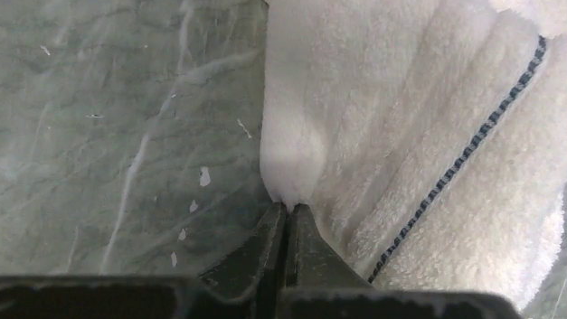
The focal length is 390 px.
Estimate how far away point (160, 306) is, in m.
0.033
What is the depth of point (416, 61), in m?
0.112
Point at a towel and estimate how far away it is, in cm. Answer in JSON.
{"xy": [436, 108], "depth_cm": 10.8}
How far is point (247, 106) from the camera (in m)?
0.142
